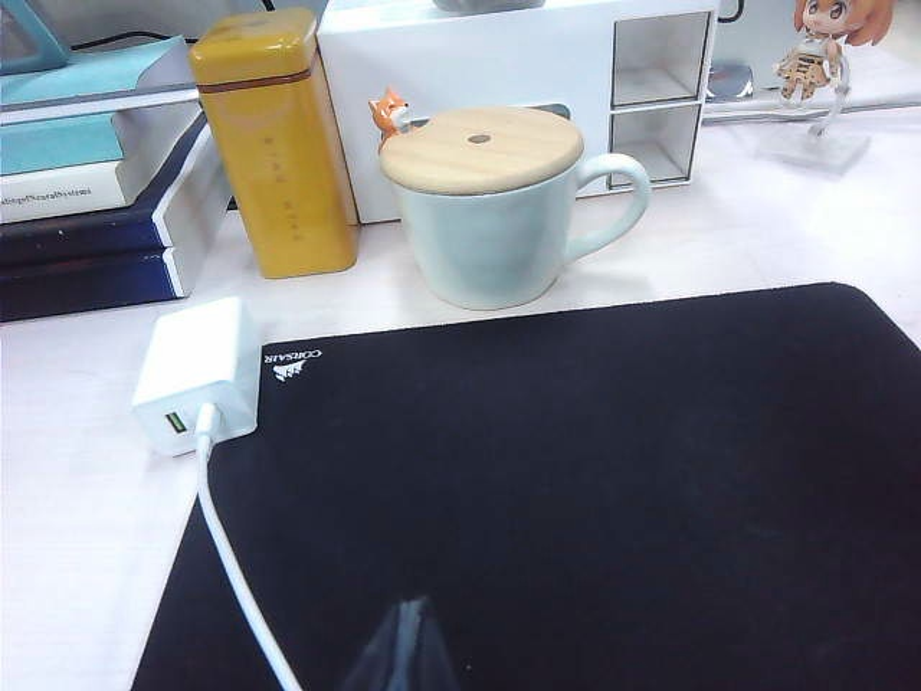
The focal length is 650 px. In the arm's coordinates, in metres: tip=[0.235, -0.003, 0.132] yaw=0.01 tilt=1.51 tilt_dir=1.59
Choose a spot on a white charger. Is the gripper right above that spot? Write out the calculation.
White charger: at (196, 372)
Spot straight below the gripper: below the image
Error right in the image ≈ -0.123 m
Error up in the image ≈ 0.169 m
Image right, in the arm's axes = (cos(yaw), sin(yaw)) = (cos(0.01), sin(0.01)) = (1.000, 0.010)
Image up, in the arm's axes = (-sin(yaw), cos(yaw)) = (-0.010, 1.000)
Move = error right × image right + error up × image up = -0.123 × (1.000, 0.010) + 0.169 × (-0.010, 1.000) = (-0.125, 0.168) m
Goal = tip + move = (0.235, -0.003) + (-0.125, 0.168) = (0.110, 0.165) m
Length of the move = √((-0.125)² + 0.168²) = 0.209 m
Lined up (within 0.02 m)? 0.209 ≥ 0.02, so no
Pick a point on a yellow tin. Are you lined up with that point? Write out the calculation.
Yellow tin: at (277, 141)
Spot straight below the gripper: below the image
Error right in the image ≈ -0.101 m
Error up in the image ≈ 0.288 m
Image right, in the arm's axes = (cos(yaw), sin(yaw)) = (cos(0.01), sin(0.01)) = (1.000, 0.010)
Image up, in the arm's axes = (-sin(yaw), cos(yaw)) = (-0.010, 1.000)
Move = error right × image right + error up × image up = -0.101 × (1.000, 0.010) + 0.288 × (-0.010, 1.000) = (-0.104, 0.287) m
Goal = tip + move = (0.235, -0.003) + (-0.104, 0.287) = (0.131, 0.284) m
Length of the move = √((-0.104)² + 0.287²) = 0.305 m
Lined up (within 0.02 m)? 0.305 ≥ 0.02, so no
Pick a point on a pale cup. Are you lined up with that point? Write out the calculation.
Pale cup: at (497, 209)
Spot straight below the gripper: below the image
Error right in the image ≈ 0.013 m
Error up in the image ≈ 0.235 m
Image right, in the arm's axes = (cos(yaw), sin(yaw)) = (cos(0.01), sin(0.01)) = (1.000, 0.010)
Image up, in the arm's axes = (-sin(yaw), cos(yaw)) = (-0.010, 1.000)
Move = error right × image right + error up × image up = 0.013 × (1.000, 0.010) + 0.235 × (-0.010, 1.000) = (0.011, 0.235) m
Goal = tip + move = (0.235, -0.003) + (0.011, 0.235) = (0.246, 0.232) m
Length of the move = √(0.011² + 0.235²) = 0.235 m
Lined up (within 0.02 m)? 0.235 ≥ 0.02, so no
